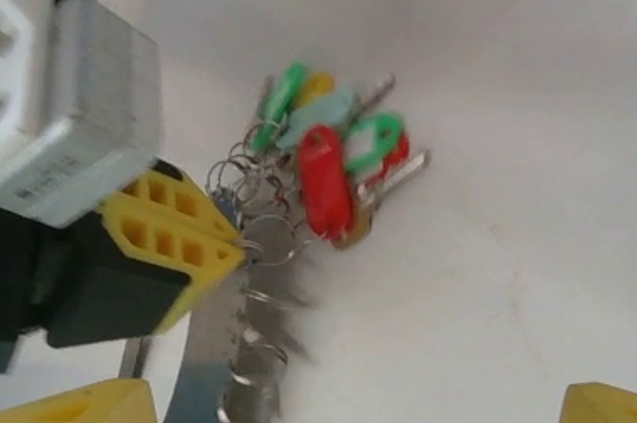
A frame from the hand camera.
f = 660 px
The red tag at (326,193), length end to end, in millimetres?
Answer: Estimated 49 millimetres.
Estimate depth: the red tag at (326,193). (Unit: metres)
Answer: Roughly 0.262 metres.
